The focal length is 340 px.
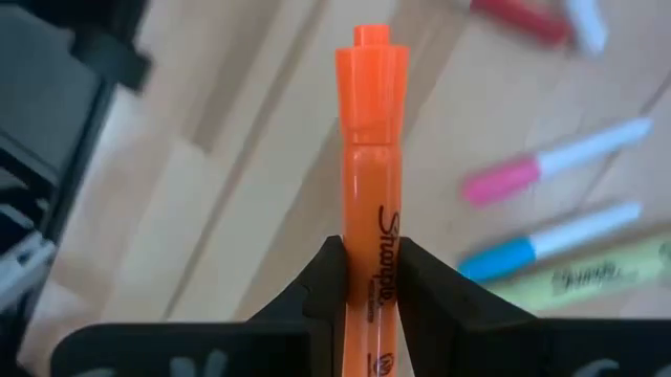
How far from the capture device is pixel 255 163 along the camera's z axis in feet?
0.656

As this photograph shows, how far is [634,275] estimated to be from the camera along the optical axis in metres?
0.164

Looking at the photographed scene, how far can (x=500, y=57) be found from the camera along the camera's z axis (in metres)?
0.167

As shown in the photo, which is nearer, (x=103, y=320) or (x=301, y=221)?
(x=301, y=221)

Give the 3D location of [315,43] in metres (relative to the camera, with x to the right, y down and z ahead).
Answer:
(-0.012, -0.080, 0.186)

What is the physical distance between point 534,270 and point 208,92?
0.678ft

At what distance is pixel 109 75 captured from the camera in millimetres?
214

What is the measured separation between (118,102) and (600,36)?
10.60 inches

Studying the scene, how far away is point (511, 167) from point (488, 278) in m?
0.058

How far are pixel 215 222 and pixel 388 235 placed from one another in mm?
153

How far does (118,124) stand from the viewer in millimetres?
218

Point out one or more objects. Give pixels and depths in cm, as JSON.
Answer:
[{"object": "orange marker", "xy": [369, 157], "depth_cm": 8.1}]

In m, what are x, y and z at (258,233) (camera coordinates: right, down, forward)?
(-0.047, 0.026, 0.204)

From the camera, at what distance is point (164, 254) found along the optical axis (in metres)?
0.220

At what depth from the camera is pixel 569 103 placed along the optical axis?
0.162 m

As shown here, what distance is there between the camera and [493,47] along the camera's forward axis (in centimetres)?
16.7

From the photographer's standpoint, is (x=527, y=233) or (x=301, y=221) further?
(x=301, y=221)

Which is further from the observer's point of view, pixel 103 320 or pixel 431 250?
pixel 103 320
